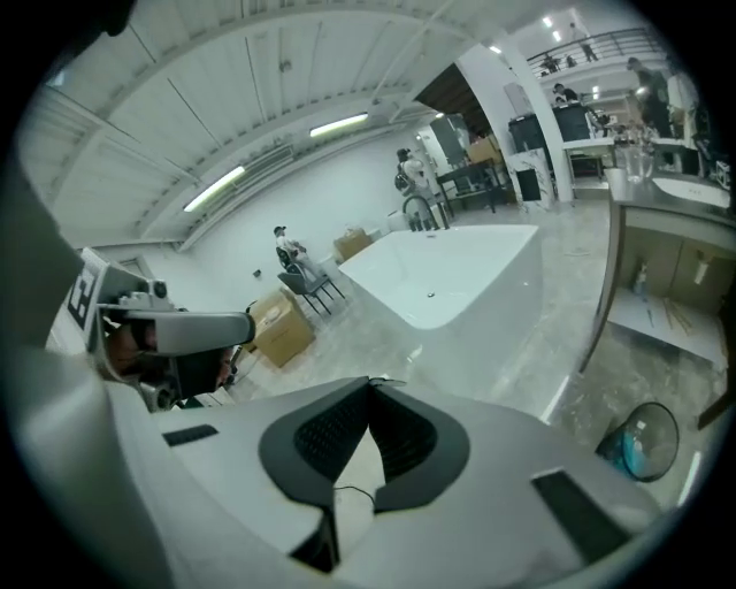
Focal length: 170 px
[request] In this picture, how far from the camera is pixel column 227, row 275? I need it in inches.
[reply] Roughly 133.7 inches.
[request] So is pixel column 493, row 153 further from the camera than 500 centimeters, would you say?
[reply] No.
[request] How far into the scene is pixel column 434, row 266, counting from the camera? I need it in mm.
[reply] Roughly 1373 millimeters.
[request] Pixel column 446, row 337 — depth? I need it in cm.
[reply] Roughly 48.7 centimeters.
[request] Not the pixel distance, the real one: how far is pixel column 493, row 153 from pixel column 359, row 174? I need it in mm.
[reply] Roughly 2984 millimeters.
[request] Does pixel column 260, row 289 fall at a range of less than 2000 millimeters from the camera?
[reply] No.
